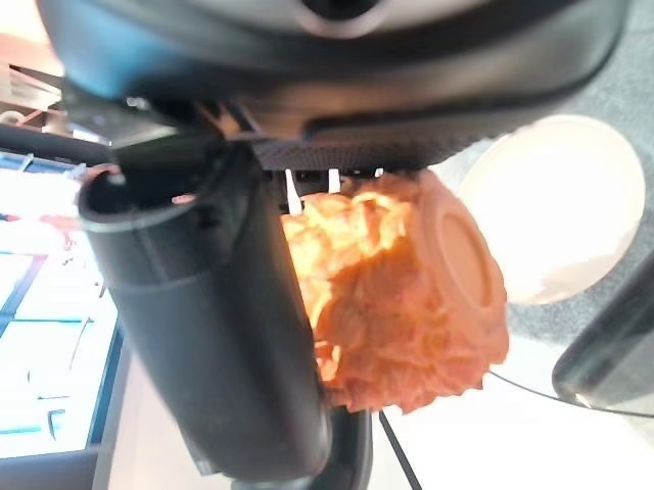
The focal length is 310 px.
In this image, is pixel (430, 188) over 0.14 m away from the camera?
no
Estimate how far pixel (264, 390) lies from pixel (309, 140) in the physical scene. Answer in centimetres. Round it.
It's about 6 cm.
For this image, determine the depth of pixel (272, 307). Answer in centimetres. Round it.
Close to 6 cm.
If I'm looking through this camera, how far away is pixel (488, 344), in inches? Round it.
4 in.
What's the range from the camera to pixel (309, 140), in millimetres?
It's about 69 mm away.
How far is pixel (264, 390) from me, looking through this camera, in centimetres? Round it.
The camera is 7 cm from pixel (264, 390).
